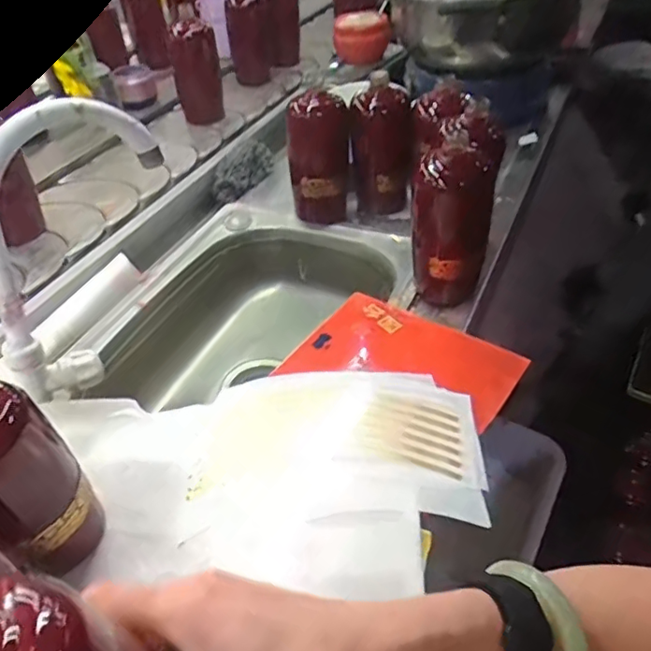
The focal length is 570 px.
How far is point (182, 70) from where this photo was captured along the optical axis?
1.005m

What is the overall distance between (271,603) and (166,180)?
0.779 metres

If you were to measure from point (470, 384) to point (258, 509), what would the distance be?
0.805 ft

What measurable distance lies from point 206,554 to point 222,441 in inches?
4.13

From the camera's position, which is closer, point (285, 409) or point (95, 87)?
point (285, 409)

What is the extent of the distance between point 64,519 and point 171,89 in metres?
0.910

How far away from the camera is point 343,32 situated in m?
1.058

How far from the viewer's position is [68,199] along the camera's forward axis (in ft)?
2.845

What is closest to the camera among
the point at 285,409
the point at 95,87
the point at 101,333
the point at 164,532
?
the point at 164,532

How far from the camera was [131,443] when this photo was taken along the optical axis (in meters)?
0.551

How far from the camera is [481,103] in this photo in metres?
0.642

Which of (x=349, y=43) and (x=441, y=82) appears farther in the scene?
(x=349, y=43)

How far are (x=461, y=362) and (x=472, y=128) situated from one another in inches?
10.02

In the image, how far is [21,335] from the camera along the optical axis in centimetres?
52.6

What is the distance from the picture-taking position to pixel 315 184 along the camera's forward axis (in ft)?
2.568

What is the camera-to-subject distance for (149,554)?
1.531 feet

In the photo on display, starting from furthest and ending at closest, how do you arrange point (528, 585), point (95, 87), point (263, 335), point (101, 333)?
point (95, 87), point (263, 335), point (101, 333), point (528, 585)

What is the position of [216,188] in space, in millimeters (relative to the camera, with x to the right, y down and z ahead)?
(-171, -215, 896)

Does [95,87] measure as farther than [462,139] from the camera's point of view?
Yes

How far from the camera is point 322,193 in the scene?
796mm

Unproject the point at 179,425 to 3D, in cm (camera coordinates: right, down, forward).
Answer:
(-14.4, 9.8, 56.4)

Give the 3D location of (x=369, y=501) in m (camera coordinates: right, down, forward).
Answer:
(0.038, 0.151, 0.489)

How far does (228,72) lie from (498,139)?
77.1 centimetres
